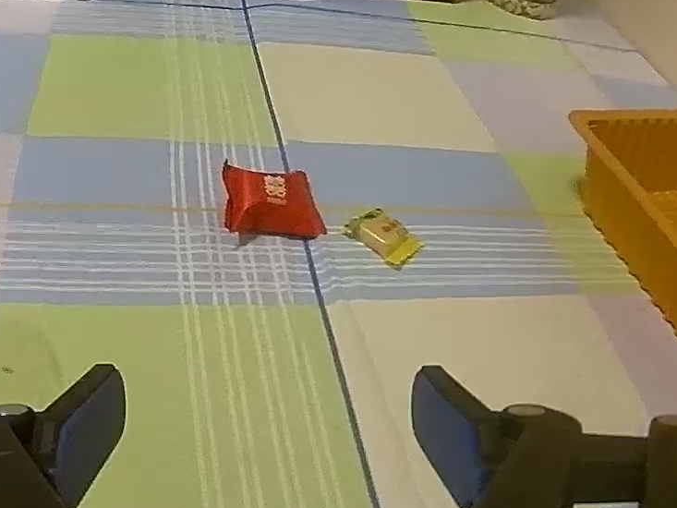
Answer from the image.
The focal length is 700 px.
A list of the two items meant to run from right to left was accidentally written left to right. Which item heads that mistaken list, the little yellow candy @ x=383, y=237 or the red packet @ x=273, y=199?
the red packet
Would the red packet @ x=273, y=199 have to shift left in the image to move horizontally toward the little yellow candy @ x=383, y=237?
no
